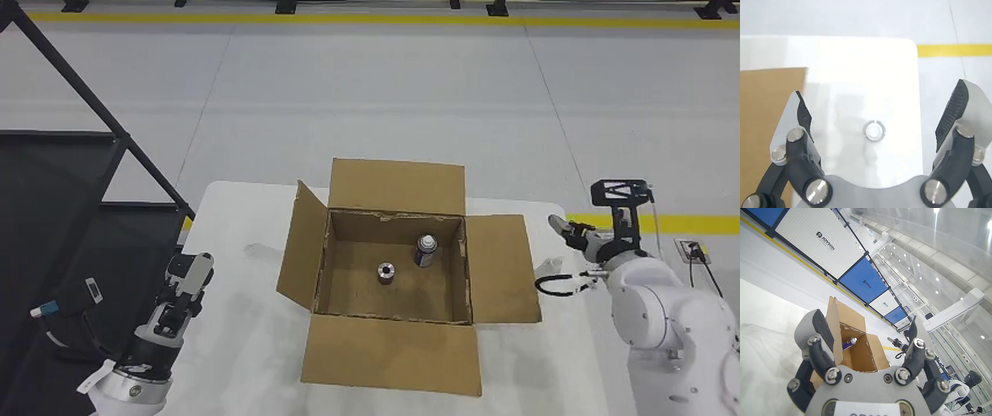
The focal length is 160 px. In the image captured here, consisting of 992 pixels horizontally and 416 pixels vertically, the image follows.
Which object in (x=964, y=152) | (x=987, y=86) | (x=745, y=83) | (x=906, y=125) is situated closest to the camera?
(x=964, y=152)

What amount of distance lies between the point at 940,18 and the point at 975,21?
0.283 m

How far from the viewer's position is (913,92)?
366 millimetres

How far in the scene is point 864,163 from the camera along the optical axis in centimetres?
35.4

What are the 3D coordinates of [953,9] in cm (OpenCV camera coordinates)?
(66.2, -70.8, 105.0)

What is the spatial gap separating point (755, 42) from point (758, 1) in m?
1.100

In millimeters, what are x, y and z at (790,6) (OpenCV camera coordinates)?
(-571, -707, 1106)

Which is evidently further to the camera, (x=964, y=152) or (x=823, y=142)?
(x=823, y=142)

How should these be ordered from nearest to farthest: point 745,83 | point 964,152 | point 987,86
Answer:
point 964,152, point 745,83, point 987,86

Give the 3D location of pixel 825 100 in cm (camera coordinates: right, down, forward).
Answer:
(-9.2, -0.6, 37.3)

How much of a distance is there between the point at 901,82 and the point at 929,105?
0.648 metres

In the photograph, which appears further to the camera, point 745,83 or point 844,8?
point 844,8

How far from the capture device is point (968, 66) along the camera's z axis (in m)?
0.968

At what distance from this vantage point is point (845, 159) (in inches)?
14.04

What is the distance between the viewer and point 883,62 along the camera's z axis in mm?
378

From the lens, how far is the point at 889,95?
0.367 meters

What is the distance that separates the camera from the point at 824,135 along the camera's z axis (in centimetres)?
36.4

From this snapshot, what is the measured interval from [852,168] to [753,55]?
0.351m

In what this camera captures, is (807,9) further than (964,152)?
Yes

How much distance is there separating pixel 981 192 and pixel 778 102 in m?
0.203

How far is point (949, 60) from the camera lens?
0.980m

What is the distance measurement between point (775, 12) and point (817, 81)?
1.083 meters

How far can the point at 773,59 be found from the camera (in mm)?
391
